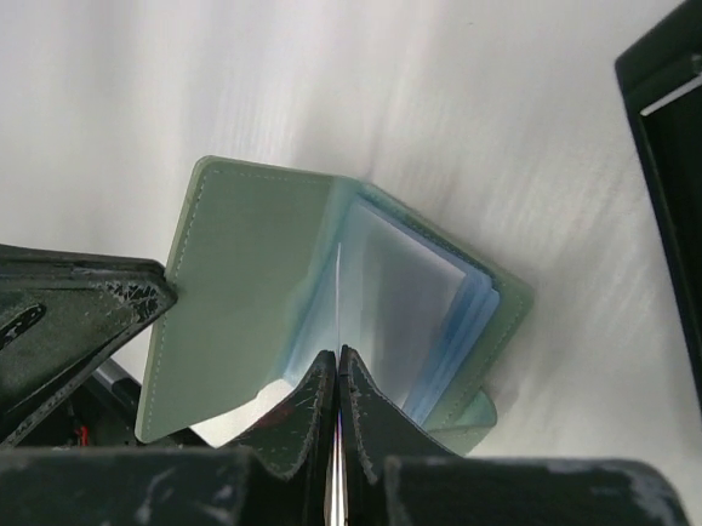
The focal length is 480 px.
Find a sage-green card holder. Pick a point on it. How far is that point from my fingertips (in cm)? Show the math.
Where the fingertips would meet: at (339, 359), depth ≈ 14.9 cm
Sage-green card holder: at (294, 263), depth ≈ 18.0 cm
Forward = object depth - fingertip depth = 18.0 - 14.9 = 3.1 cm
Right of the fingertips ≈ -1.8 cm
Down from the fingertips ≈ -3.2 cm
Straight-line distance = √(forward² + right² + down²) = √(3.1² + (-1.8)² + (-3.2)²) = 4.8 cm
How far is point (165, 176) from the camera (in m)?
0.272
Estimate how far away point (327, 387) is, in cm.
11.0
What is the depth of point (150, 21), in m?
0.257
